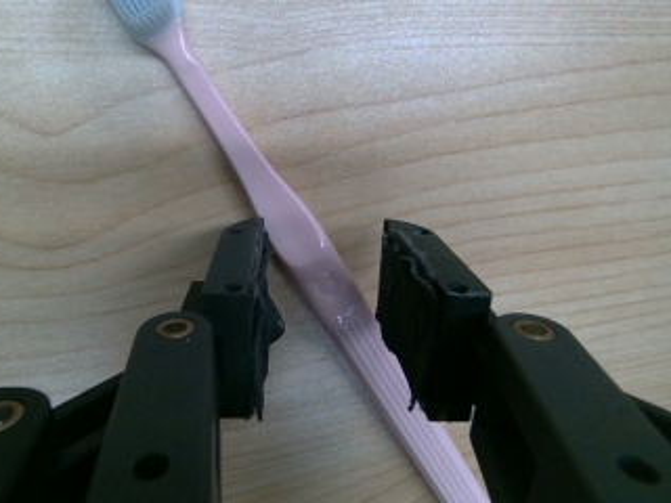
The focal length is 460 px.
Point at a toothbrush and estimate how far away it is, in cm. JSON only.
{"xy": [355, 319], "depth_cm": 11.5}
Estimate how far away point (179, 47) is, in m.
0.098
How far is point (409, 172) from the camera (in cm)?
11.4
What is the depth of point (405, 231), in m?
0.091
